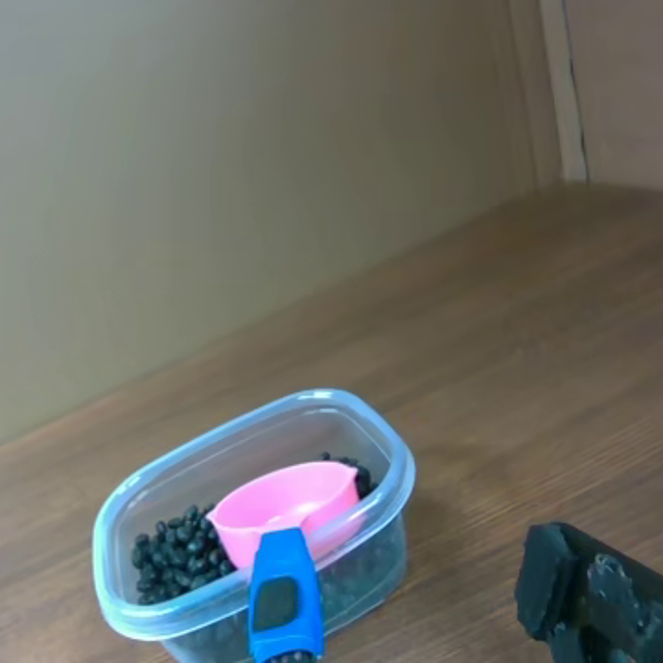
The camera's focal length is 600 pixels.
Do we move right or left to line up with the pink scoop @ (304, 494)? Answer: right
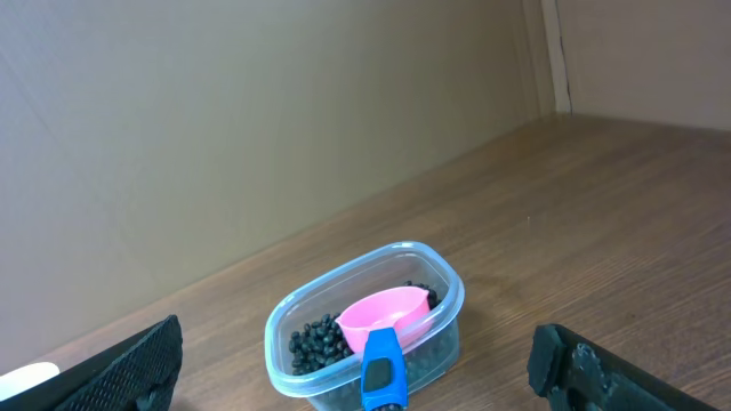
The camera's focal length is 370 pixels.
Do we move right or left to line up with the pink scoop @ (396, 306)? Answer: right
